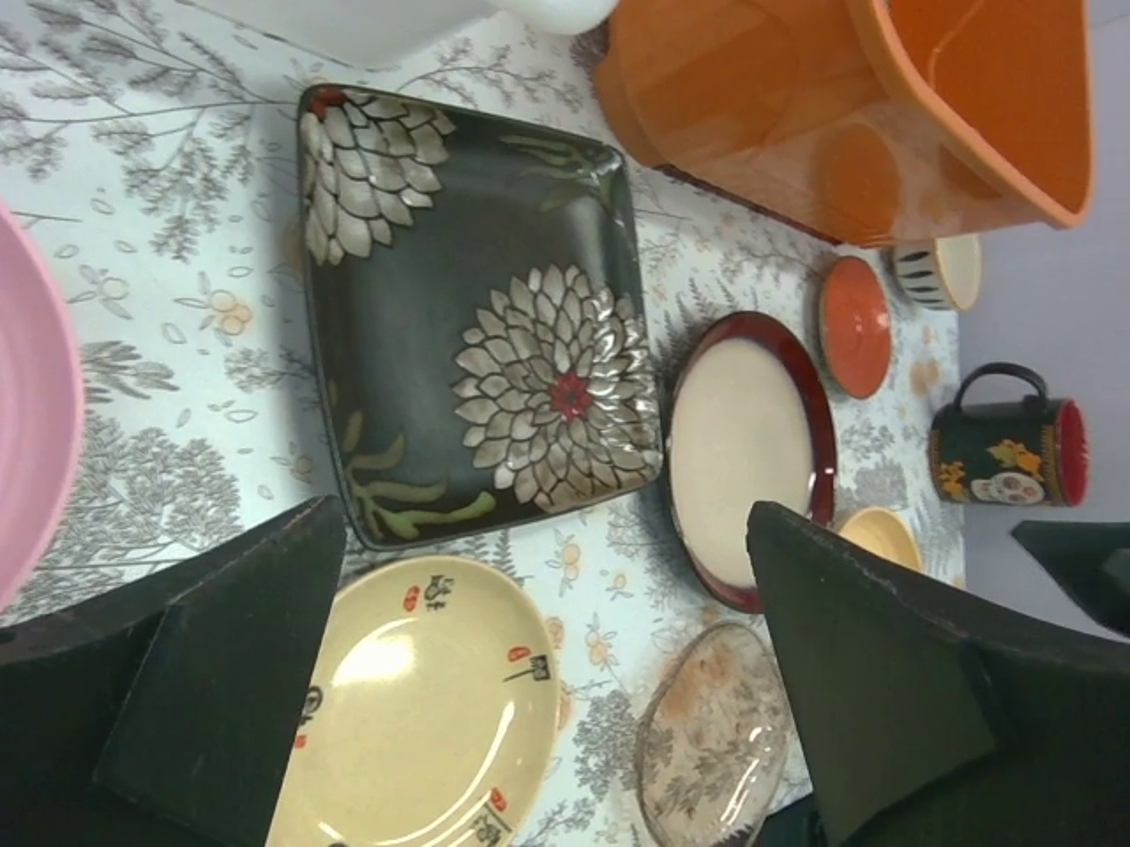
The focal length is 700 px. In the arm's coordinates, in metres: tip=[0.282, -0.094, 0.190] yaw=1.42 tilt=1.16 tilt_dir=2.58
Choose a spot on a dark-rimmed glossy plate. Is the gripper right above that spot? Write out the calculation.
Dark-rimmed glossy plate: at (488, 378)
Going straight down, the gripper lands at: (265, 512)
Error right in the image ≈ 0.100 m
Error up in the image ≈ 0.066 m
Image right, in the arm's axes = (cos(yaw), sin(yaw)) = (cos(1.42), sin(1.42)) = (0.150, 0.989)
Image up, in the arm's axes = (-sin(yaw), cos(yaw)) = (-0.989, 0.150)
Move = error right · image right + error up · image up = 0.100 · (0.150, 0.989) + 0.066 · (-0.989, 0.150) = (-0.050, 0.109) m
Goal = tip + move = (0.282, -0.094) + (-0.050, 0.109) = (0.232, 0.015) m
Distance to move = √((-0.050)² + 0.109²) = 0.120 m
Lined up (within 0.02 m)? 0.120 ≥ 0.02, so no
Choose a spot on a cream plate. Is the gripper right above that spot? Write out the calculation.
Cream plate: at (429, 715)
Going straight down, the gripper lands at: (265, 512)
Error right in the image ≈ 0.078 m
Error up in the image ≈ -0.092 m
Image right, in the arm's axes = (cos(yaw), sin(yaw)) = (cos(1.42), sin(1.42)) = (0.150, 0.989)
Image up, in the arm's axes = (-sin(yaw), cos(yaw)) = (-0.989, 0.150)
Move = error right · image right + error up · image up = 0.078 · (0.150, 0.989) + (-0.092) · (-0.989, 0.150) = (0.103, 0.063) m
Goal = tip + move = (0.282, -0.094) + (0.103, 0.063) = (0.385, -0.031) m
Distance to move = √(0.103² + 0.063²) = 0.121 m
Lined up (within 0.02 m)? 0.121 ≥ 0.02, so no
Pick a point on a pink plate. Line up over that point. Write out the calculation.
Pink plate: at (41, 378)
Going straight down, the gripper lands at: (265, 512)
Error right in the image ≈ -0.077 m
Error up in the image ≈ 0.043 m
Image right, in the arm's axes = (cos(yaw), sin(yaw)) = (cos(1.42), sin(1.42)) = (0.150, 0.989)
Image up, in the arm's axes = (-sin(yaw), cos(yaw)) = (-0.989, 0.150)
Move = error right · image right + error up · image up = -0.077 · (0.150, 0.989) + 0.043 · (-0.989, 0.150) = (-0.054, -0.070) m
Goal = tip + move = (0.282, -0.094) + (-0.054, -0.070) = (0.228, -0.164) m
Distance to move = √((-0.054)² + (-0.070)²) = 0.088 m
Lined up to begin with (within 0.02 m)? 0.088 ≥ 0.02, so no
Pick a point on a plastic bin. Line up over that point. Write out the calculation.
Plastic bin: at (880, 122)
Going straight down, the gripper lands at: (265, 512)
Error right in the image ≈ 0.232 m
Error up in the image ≈ 0.190 m
Image right, in the arm's axes = (cos(yaw), sin(yaw)) = (cos(1.42), sin(1.42)) = (0.150, 0.989)
Image up, in the arm's axes = (-sin(yaw), cos(yaw)) = (-0.989, 0.150)
Move = error right · image right + error up · image up = 0.232 · (0.150, 0.989) + 0.190 · (-0.989, 0.150) = (-0.153, 0.258) m
Goal = tip + move = (0.282, -0.094) + (-0.153, 0.258) = (0.129, 0.164) m
Distance to move = √((-0.153)² + 0.258²) = 0.300 m
Lined up to begin with (within 0.02 m)? 0.300 ≥ 0.02, so no
